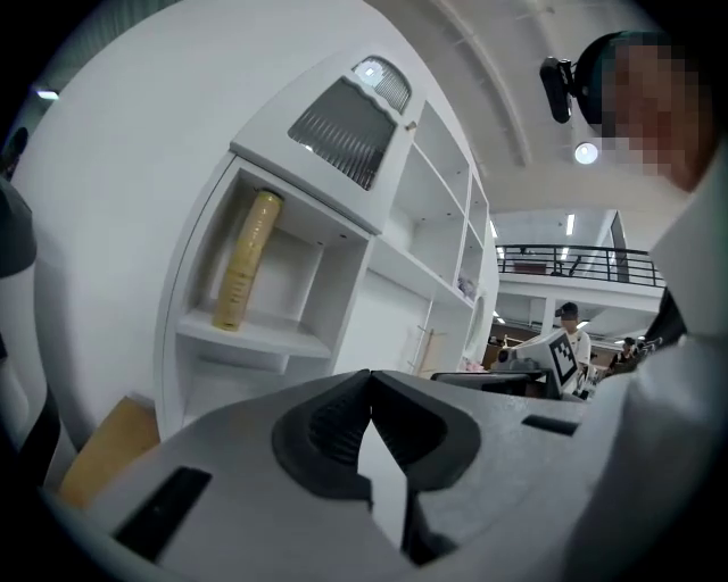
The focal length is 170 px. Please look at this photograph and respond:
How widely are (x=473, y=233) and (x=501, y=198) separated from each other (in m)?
4.473

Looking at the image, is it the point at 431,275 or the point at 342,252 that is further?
the point at 431,275

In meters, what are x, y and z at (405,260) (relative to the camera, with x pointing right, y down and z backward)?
(0.101, -0.076, -0.434)

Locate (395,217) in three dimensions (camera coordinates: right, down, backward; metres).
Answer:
(0.122, -0.306, -0.686)

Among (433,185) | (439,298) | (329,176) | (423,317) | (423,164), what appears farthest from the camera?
(423,317)

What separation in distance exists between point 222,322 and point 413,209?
0.737 meters

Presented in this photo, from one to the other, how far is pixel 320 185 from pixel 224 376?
20.69 inches

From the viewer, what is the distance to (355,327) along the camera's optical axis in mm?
633

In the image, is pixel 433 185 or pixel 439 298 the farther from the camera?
pixel 439 298

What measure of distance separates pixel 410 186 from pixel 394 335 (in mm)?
625

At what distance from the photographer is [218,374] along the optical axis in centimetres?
35.2

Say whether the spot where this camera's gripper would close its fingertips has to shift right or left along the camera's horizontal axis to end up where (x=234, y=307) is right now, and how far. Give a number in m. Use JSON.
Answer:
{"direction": "left", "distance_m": 0.204}

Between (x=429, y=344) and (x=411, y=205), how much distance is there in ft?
2.108

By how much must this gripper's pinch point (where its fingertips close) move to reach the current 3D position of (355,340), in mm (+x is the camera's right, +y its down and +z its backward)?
(-50, 140, -530)

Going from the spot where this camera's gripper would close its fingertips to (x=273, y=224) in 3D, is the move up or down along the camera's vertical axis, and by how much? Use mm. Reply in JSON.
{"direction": "up", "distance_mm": 161}

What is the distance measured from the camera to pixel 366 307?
656mm

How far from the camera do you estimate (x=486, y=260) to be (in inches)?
62.42

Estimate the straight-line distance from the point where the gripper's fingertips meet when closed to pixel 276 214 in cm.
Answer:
27.0

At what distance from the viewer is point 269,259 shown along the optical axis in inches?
16.45

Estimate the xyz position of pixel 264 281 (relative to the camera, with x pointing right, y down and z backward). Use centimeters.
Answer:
(-27.0, -2.3, -41.7)

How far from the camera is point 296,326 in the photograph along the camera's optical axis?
0.404 meters

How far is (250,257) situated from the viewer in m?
0.226

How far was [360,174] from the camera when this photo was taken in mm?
287

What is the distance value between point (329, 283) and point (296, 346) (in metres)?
0.175

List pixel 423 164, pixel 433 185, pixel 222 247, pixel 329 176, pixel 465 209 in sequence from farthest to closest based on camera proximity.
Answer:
pixel 465 209, pixel 433 185, pixel 423 164, pixel 222 247, pixel 329 176

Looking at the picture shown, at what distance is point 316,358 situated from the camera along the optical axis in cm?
34.4

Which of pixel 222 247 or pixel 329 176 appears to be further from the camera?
pixel 222 247
